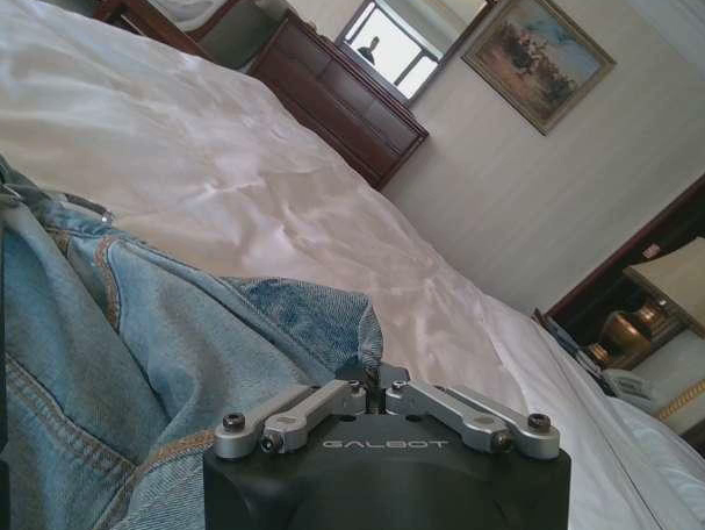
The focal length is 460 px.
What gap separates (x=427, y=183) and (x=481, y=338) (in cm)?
250.5

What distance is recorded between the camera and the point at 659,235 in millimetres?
3086

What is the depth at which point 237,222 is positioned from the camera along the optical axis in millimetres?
589

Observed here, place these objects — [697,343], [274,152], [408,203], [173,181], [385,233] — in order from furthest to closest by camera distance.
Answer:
[408,203] → [697,343] → [385,233] → [274,152] → [173,181]

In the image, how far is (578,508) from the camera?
1.892 feet

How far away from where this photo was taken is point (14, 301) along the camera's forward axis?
10.76 inches

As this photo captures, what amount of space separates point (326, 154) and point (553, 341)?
86.0cm

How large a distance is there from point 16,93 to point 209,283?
14.04 inches

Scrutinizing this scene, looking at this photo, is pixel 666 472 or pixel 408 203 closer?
pixel 666 472

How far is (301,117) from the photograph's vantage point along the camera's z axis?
9.699 ft

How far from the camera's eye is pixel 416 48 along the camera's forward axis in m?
3.156

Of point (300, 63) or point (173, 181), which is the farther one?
point (300, 63)

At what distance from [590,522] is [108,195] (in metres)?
0.677

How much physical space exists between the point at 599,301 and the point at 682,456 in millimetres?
2112

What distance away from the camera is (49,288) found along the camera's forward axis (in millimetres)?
297

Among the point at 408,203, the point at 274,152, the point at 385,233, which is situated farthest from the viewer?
the point at 408,203

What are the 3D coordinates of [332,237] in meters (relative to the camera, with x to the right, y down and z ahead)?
(-0.035, -0.049, 0.822)

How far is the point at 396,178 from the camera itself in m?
3.424

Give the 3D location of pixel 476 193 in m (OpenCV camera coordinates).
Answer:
(0.915, -0.526, 3.361)

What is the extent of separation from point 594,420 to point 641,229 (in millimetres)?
2808

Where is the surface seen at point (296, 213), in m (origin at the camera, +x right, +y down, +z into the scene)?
(-0.097, -0.090, 0.794)

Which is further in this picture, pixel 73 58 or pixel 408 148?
pixel 408 148

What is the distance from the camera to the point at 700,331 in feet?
6.558
